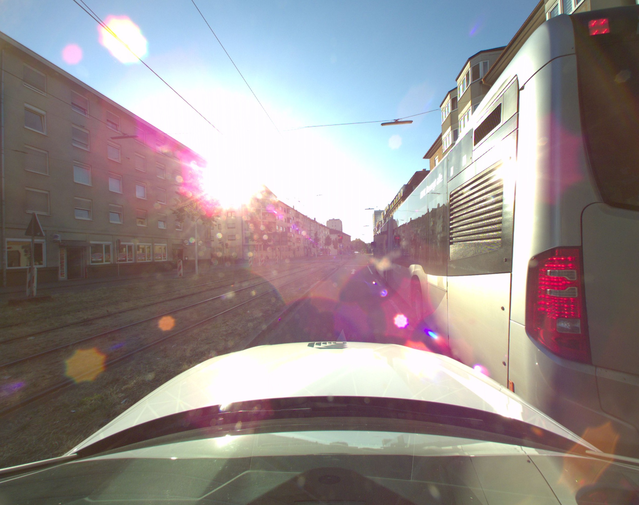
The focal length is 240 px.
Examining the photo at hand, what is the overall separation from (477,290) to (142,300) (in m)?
9.83

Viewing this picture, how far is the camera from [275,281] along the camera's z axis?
12.6 meters

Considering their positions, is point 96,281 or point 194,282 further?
point 96,281

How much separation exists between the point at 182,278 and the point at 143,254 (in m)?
12.9

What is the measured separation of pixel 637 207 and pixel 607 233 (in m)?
0.23

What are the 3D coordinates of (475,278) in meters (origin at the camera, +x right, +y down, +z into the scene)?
(1.46, 0.26, 2.31)

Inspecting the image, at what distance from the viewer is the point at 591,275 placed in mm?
1454

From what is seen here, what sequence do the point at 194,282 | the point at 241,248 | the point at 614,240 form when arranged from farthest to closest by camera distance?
the point at 241,248
the point at 194,282
the point at 614,240

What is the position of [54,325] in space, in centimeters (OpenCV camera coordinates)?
(-605, 164, 536)

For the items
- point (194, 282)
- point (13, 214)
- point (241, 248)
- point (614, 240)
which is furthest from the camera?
point (241, 248)

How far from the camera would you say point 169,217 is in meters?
27.1

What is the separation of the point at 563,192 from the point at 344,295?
23.7ft

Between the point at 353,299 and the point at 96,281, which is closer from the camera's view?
the point at 353,299

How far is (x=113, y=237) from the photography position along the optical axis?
20750 millimetres

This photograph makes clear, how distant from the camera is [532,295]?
1600 mm

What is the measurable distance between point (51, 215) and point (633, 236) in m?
25.7

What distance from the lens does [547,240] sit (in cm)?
150

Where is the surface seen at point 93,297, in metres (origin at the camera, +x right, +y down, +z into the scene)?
(-8.38, 1.64, 8.70)

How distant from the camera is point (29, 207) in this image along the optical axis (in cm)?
1552

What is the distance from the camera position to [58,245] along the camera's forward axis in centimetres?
1687

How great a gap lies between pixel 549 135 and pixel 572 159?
0.20 meters

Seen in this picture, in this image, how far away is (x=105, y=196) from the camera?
793 inches
